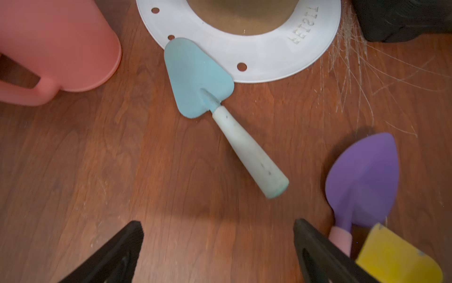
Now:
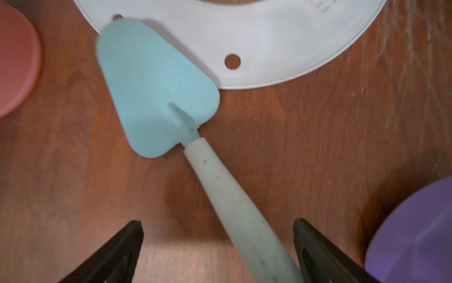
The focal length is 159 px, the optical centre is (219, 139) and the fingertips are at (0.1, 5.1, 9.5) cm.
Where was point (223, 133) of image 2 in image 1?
[235, 108]
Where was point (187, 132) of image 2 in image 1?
[215, 102]
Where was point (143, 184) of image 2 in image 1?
[182, 136]
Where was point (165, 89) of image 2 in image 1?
[200, 80]
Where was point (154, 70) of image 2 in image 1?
[195, 67]
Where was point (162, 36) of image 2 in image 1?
[199, 49]
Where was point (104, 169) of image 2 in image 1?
[157, 125]
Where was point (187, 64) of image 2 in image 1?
[215, 65]
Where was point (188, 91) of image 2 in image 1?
[215, 81]
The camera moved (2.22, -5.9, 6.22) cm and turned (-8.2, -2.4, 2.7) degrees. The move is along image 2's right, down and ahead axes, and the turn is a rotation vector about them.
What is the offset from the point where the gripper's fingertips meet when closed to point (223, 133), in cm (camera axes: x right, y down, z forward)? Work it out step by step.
Same point in image 1: (235, 108)
Lens distortion: small
With the camera's turn undone = (235, 108) rotated by (8.2, 2.4, -2.7) degrees = (240, 82)
Parallax in y = 82 - 133 = -51 px
Pixels from centre = 82 - 139 = -57 px
Depth = (focal length · move down - pixels from centre · move ahead) / parallax = (159 · (-5.9) - (-57) · 6.22) / (-51) = (-938.1 - (-354.54)) / (-51) = -583.56 / (-51) = 11.4 cm
Right of the camera = (x - centre x) · depth / focal length = (223 - 219) · 11.4 / 159 = 0.3 cm
Down from the camera = (y - centre y) · depth / focal length = (133 - 139) · 11.4 / 159 = -0.4 cm
From the fingertips = (right, down, depth) - fingertips = (0.3, -0.4, 11.4) - (0.1, 5.1, 9.5) = (0.2, -5.5, 1.9) cm
Would the fingertips close on that exact spot? no
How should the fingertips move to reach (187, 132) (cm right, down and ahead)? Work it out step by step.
Same point in image 1: (215, 102)
Lens distortion: small, but non-square pixels can throw off triangulation
Depth by eye ≈ 11.3 cm
Right of the camera = (x - centre x) · depth / focal length = (187 - 219) · 11.3 / 159 = -2.3 cm
Down from the camera = (y - centre y) · depth / focal length = (132 - 139) · 11.3 / 159 = -0.5 cm
From the fingertips = (right, down, depth) - fingertips = (-2.3, -0.5, 11.3) - (0.1, 5.1, 9.5) = (-2.4, -5.6, 1.8) cm
Would the fingertips close on that exact spot? no
